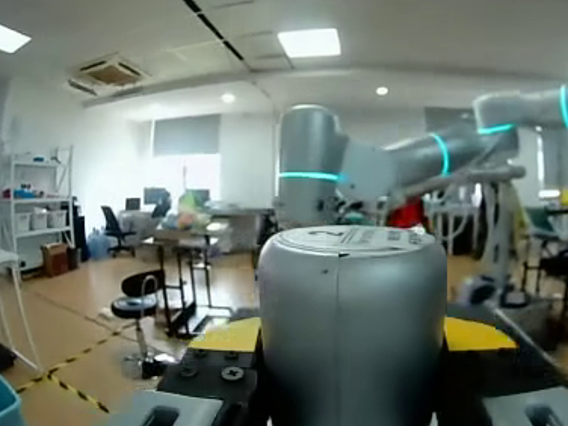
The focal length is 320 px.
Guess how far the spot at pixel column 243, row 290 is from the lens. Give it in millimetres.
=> In this image, the depth of the spot at pixel column 243, row 290 is roughly 3447 millimetres.
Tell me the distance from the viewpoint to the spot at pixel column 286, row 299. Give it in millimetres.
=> The spot at pixel column 286, row 299 has a depth from the camera of 77 millimetres.
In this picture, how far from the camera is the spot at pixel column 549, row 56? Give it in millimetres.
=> The depth of the spot at pixel column 549, row 56 is 2434 millimetres.
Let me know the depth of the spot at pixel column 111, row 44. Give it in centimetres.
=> Measured from the camera, the spot at pixel column 111, row 44 is 272.9 centimetres away.
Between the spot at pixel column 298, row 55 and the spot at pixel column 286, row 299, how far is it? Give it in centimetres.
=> The distance of the spot at pixel column 286, row 299 from the spot at pixel column 298, row 55 is about 377.5 centimetres.
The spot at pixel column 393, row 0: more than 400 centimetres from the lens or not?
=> no
